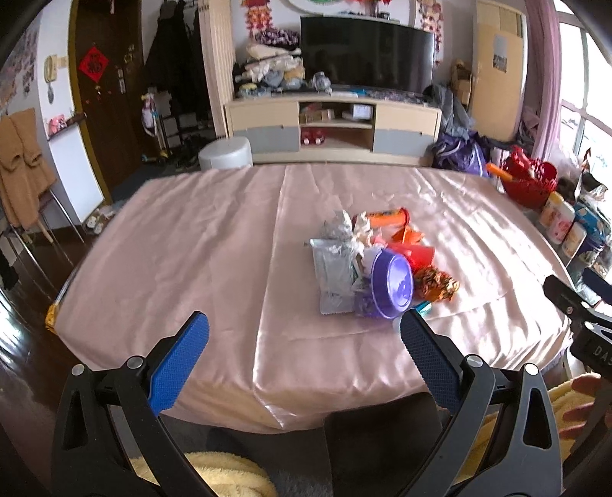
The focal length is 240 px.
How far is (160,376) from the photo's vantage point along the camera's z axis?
61mm

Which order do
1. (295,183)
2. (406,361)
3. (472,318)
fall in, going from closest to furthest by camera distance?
(406,361)
(472,318)
(295,183)

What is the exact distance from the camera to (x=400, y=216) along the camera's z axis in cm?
36.7

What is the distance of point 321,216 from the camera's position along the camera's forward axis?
1.327ft

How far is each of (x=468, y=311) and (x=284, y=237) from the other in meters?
0.292

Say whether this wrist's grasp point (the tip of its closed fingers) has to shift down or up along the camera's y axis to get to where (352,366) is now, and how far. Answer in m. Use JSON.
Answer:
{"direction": "down", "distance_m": 0.088}

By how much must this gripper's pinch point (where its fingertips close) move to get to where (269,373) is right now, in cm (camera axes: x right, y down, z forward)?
(-3.8, 9.4, 8.2)

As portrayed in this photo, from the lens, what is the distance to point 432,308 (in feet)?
0.856

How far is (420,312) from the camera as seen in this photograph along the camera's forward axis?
0.242m

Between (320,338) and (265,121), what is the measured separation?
4.869 feet

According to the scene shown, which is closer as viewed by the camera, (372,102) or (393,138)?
(372,102)

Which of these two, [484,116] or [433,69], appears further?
[433,69]

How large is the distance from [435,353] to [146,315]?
1.069ft

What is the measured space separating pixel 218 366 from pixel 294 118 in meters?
1.506

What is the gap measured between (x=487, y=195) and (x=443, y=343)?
1.966 ft

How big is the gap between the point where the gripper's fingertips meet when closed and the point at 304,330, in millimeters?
133

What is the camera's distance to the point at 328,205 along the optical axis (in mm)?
432

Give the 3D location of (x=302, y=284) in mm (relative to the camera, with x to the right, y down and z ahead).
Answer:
(-5, 49, 297)

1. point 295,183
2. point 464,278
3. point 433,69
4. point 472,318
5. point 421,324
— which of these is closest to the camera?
point 421,324

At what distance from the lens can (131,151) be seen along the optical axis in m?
1.656

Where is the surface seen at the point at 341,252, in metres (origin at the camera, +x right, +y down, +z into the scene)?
(0.043, 0.008, 0.292)

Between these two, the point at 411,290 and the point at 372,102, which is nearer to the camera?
the point at 411,290

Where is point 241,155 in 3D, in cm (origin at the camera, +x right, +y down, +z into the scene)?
(-35.4, -49.2, 117.0)

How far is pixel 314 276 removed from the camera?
30.7 cm

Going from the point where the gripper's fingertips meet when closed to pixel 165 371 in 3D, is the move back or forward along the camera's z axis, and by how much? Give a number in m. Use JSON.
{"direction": "back", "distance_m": 0.065}

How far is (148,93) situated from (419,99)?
2249 mm

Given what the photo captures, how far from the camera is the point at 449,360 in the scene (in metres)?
0.066
